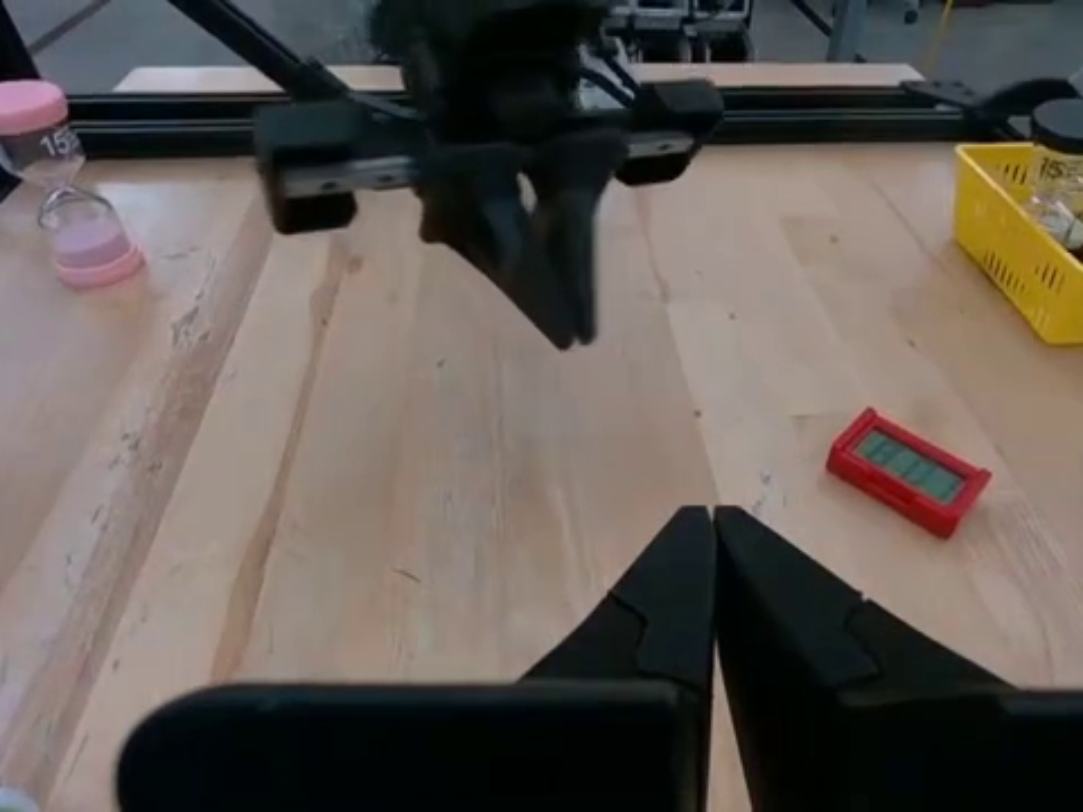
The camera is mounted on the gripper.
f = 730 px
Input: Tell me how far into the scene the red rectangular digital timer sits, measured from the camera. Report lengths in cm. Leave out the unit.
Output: 32.7
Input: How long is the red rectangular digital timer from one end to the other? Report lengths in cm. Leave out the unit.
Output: 6.1
